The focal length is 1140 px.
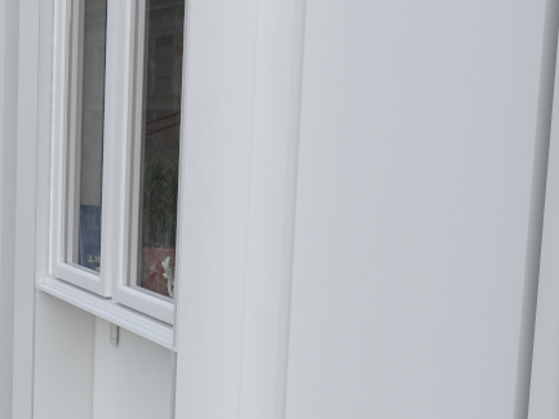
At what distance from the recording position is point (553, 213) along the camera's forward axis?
1362mm

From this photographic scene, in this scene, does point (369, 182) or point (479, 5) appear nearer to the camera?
point (479, 5)

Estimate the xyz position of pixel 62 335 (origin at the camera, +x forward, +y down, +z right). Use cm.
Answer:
(340, 37, -63)

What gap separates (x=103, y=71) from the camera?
9.93ft

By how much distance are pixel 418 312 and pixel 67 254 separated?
5.29 feet

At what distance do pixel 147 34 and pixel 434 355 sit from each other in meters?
1.23

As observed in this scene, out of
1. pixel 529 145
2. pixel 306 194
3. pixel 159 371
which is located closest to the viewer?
pixel 529 145

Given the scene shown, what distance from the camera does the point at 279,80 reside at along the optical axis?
7.65 ft

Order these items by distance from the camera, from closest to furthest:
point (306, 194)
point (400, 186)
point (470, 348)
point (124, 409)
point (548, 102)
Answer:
point (548, 102), point (470, 348), point (400, 186), point (306, 194), point (124, 409)

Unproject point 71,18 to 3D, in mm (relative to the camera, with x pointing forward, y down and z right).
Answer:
(3273, -516, -561)

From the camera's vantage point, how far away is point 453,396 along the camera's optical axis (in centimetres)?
181

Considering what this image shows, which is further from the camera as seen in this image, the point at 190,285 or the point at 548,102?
the point at 190,285

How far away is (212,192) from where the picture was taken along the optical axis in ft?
7.91

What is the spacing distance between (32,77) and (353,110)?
7.13ft

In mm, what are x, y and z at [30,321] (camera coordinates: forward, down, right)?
(4068, 394, -859)

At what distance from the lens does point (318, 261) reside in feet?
7.30

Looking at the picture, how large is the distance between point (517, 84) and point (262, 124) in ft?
2.63

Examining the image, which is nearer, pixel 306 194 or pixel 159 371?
pixel 306 194

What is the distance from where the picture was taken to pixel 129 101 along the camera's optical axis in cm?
282

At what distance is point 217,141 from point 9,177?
7.24 ft

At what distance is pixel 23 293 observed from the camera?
4.15 metres

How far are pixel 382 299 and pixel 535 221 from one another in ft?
2.15

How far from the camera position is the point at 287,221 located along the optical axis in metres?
2.31
